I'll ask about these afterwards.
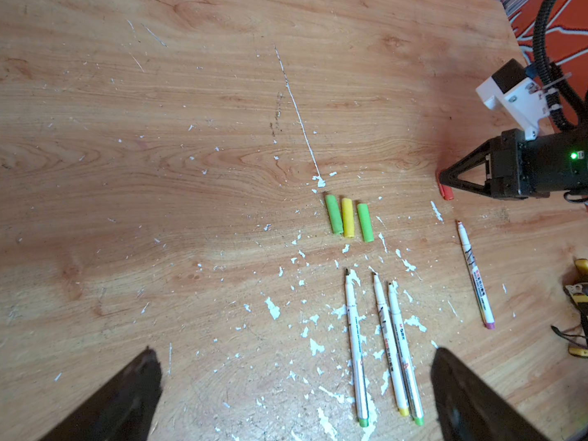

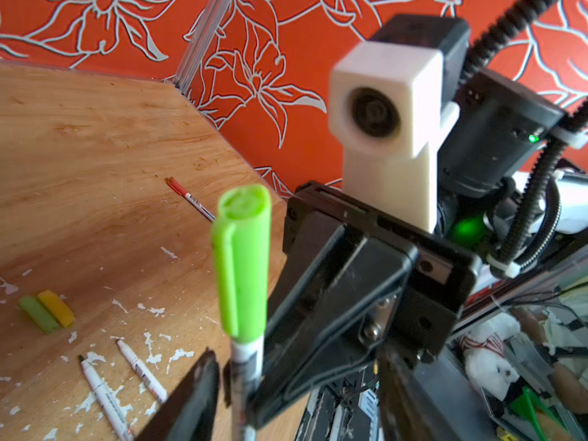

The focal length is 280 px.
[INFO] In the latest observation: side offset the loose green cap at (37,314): Left 25 cm.
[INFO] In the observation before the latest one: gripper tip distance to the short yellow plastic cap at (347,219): 23 cm.
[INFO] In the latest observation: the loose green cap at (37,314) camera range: 28 cm.
